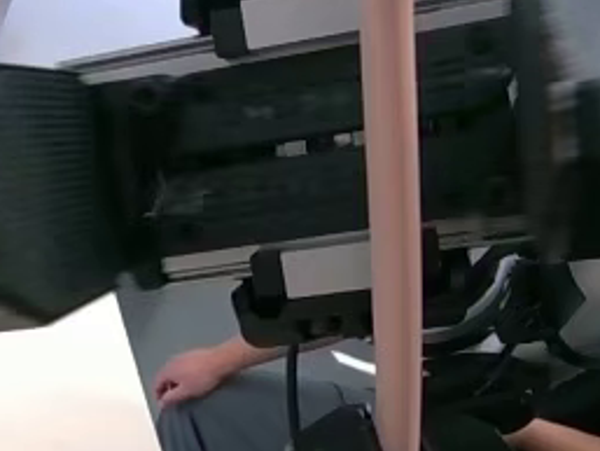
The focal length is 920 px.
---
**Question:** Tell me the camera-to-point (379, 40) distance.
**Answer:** Approx. 6.9 cm.

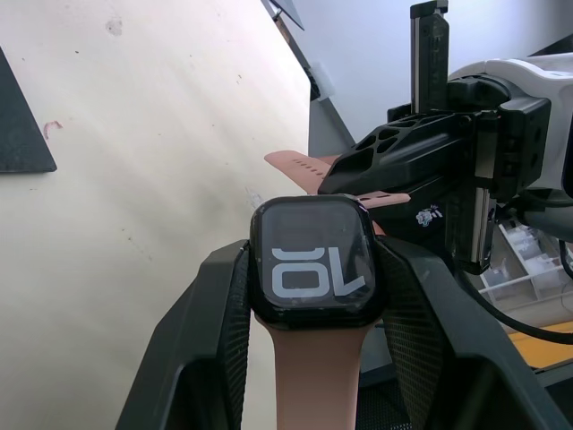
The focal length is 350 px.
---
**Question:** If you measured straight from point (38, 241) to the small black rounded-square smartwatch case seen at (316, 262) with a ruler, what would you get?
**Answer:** Approx. 8.7 cm.

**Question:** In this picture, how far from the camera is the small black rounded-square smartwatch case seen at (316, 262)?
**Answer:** Approx. 8.8 cm.

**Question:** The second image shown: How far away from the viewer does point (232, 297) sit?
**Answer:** Approx. 7.1 cm.

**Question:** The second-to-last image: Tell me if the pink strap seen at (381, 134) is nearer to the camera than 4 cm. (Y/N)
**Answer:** N.

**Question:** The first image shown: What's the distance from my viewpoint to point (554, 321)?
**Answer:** Approx. 34.6 cm.

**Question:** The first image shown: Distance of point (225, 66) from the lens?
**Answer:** Approx. 14.0 cm.

